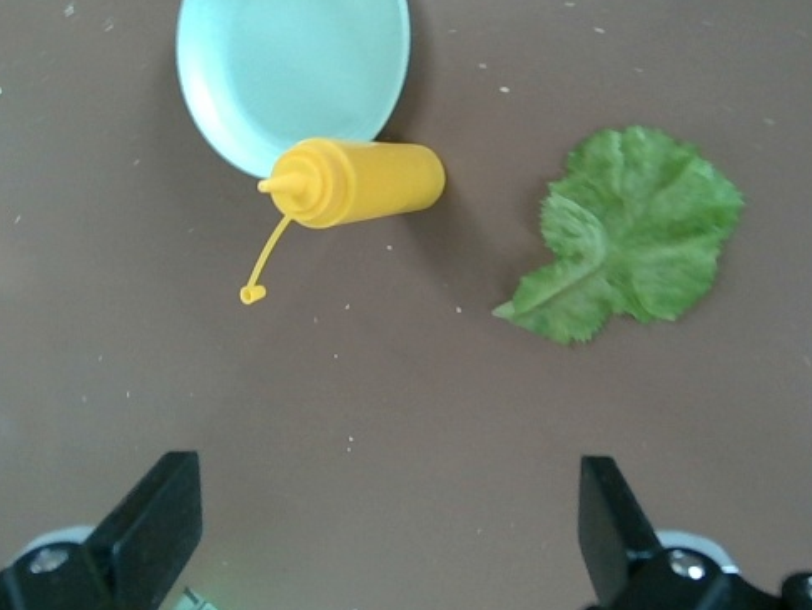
Suppose the lettuce leaf located at column 640, row 214 was accidentally set down in the yellow squeeze bottle located at column 328, row 183's spot. To return it, should it go left or right in this view?
A. left B. right
=> B
A lid slides in horizontally and hides the lettuce leaf located at column 640, row 214 only after hiding the yellow squeeze bottle located at column 328, row 183. From which side of the image does it enter: left or right?
A. right B. left
=> B
